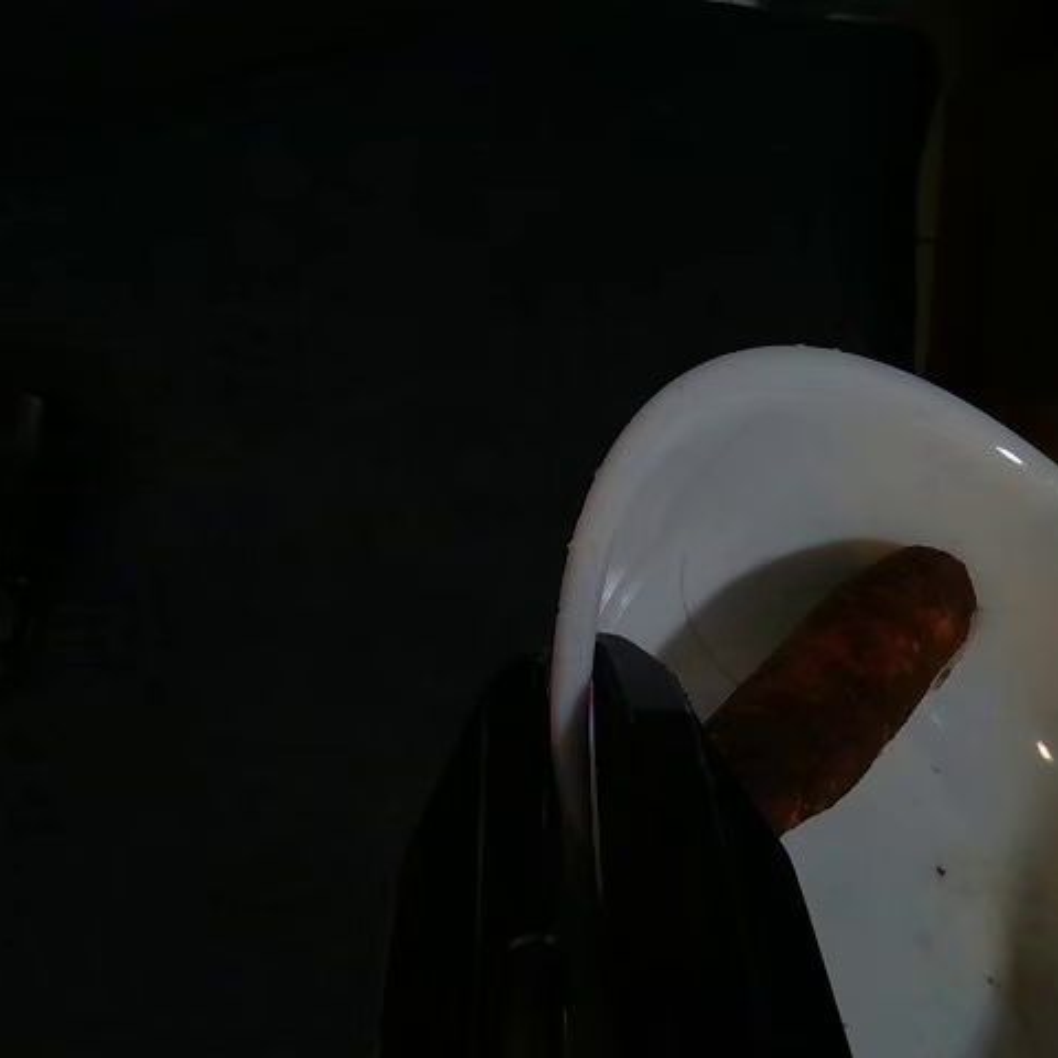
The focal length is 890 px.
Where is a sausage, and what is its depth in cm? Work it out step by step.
Pixel: (845, 671)
Edge pixels: (797, 625), (900, 728)
Size in pixels = sqrt((900 - 797)**2 + (728 - 625)**2) = 146 px
Physical size ~ 2.2 cm
Distance = focal length * physical size / size in pixels = 890 * 2.2 / 146 = 13.4 cm
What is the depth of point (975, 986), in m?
0.15
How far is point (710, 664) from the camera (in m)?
0.15
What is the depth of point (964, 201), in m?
0.80
